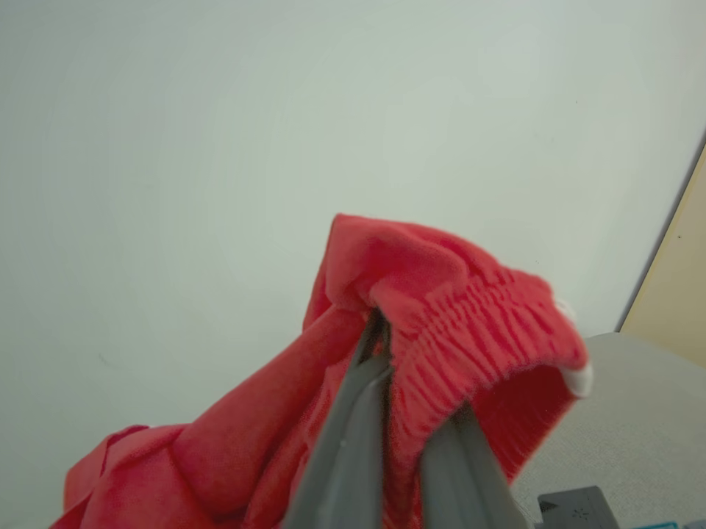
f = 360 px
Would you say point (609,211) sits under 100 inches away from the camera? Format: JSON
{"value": true}
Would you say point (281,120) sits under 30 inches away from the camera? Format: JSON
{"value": true}
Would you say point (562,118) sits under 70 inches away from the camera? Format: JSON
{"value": true}
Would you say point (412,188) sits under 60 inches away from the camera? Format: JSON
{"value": true}
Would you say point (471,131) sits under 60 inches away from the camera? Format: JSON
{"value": true}
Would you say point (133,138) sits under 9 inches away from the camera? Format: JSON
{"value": false}
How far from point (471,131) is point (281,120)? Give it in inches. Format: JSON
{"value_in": 14.7}
